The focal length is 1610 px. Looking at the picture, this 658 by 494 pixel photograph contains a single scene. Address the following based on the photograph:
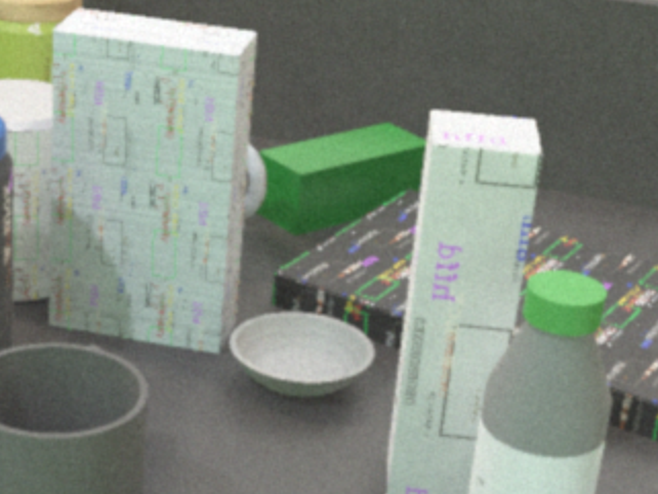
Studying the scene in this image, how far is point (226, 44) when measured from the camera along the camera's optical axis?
0.81m

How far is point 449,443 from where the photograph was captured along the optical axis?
0.74 metres

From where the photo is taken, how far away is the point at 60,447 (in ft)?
2.05

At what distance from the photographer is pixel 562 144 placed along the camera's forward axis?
3.996 ft

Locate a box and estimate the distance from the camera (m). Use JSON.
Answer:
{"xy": [148, 177], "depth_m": 0.830}

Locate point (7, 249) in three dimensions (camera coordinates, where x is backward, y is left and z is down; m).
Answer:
(-0.771, 0.156, 0.001)

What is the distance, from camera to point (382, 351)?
88.6cm

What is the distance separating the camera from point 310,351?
0.87m

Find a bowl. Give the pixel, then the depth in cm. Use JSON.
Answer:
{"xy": [300, 353], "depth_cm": 86.6}

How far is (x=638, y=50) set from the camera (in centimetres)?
117.6

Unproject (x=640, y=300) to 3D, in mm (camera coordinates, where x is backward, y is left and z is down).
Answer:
(-926, -176, 30)

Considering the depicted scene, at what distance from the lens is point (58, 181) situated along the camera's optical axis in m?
0.84
